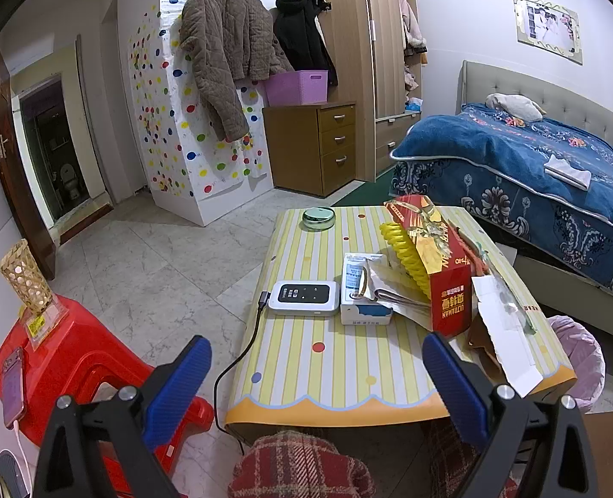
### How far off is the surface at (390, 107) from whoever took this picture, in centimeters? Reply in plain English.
The distance from the camera to the surface at (390, 107) is 168.2 centimeters.

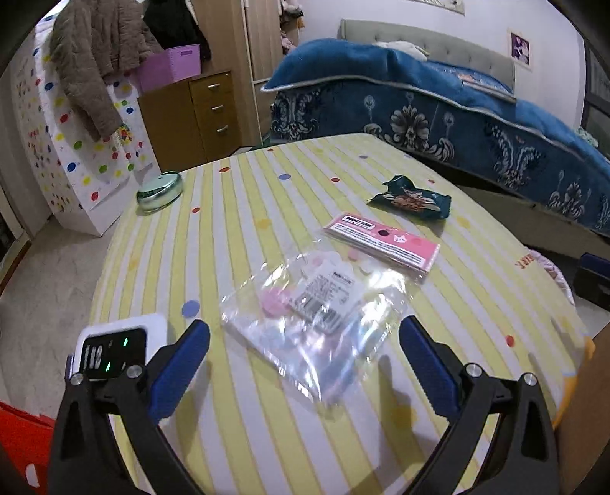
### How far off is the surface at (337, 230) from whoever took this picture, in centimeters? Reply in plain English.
The distance from the camera to the surface at (337, 230) is 19.3 centimeters.

